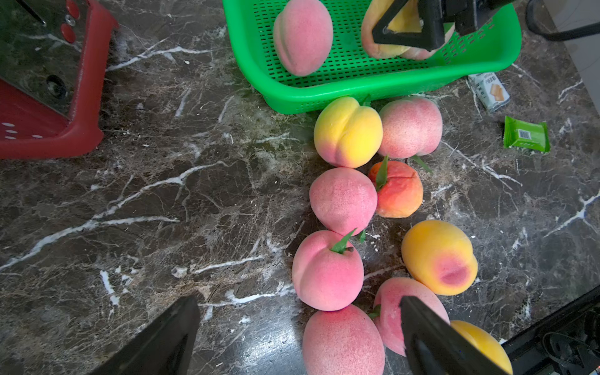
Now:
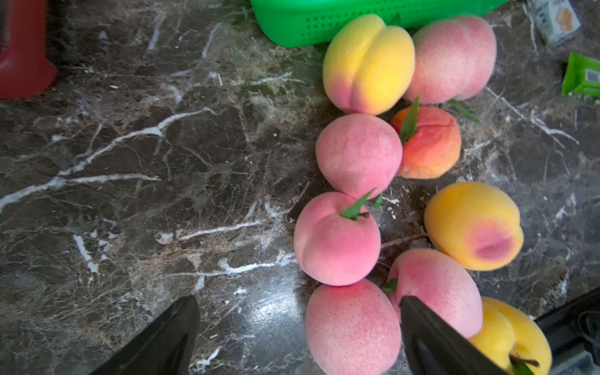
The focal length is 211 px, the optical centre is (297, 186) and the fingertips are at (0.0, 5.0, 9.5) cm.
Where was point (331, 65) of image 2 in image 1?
[320, 132]
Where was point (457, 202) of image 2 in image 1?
[425, 237]
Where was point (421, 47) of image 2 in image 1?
[387, 119]
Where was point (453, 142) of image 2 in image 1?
[415, 191]
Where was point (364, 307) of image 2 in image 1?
[352, 329]
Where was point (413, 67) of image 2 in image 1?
[382, 134]
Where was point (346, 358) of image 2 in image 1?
[338, 374]
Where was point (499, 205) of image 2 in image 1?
[455, 240]
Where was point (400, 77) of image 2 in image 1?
[372, 142]
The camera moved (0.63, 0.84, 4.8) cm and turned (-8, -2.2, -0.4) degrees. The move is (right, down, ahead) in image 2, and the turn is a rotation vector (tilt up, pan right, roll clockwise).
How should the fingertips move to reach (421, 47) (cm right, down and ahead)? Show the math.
In image 1: (387, 119)
Lens distortion: small, but non-square pixels can throw off triangulation
Depth ≈ 19.9 cm
Right of the camera ≈ 11.7 cm
Down from the camera ≈ -12.3 cm
Offset = (right, down, depth) − fingertips = (11.7, -12.3, 19.9) − (0.0, 5.0, 9.5) = (11.7, -17.3, 10.4) cm
Is that point where the fingertips would close? no
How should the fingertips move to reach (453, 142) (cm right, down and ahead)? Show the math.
In image 1: (415, 191)
Lens distortion: small
With the camera's turn undone = (415, 191) rotated by (8, 2.2, 0.4) degrees = (427, 162)
Parallax in x = 427 − 453 = -26 px
Pixels from centre = 427 − 297 = 130 px
Depth = (focal length × move right − pixels from centre × move ahead) / parallax = (211 × 0.63 − 130 × 4.8) / (-26) = (132.93 − 624) / (-26) = -491.07 / (-26) = 18.9 cm
Right of the camera ≈ 14.0 cm
Down from the camera ≈ -3.7 cm
Offset = (right, down, depth) − fingertips = (14.0, -3.7, 18.9) − (0.0, 5.0, 9.5) = (14.0, -8.7, 9.4) cm
Is that point where the fingertips would close? no
